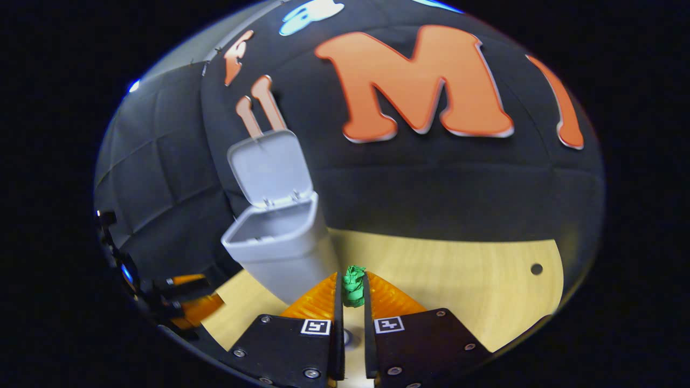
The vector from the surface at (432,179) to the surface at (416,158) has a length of 7 centimeters.
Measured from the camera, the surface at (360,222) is 57 centimeters away.
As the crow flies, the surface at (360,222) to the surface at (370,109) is 39 centimeters.
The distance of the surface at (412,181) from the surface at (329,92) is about 33 centimeters.
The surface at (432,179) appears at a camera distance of 39 centimeters.
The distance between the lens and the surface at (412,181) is 42 centimeters.
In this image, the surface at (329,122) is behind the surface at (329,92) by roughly 6 centimeters.
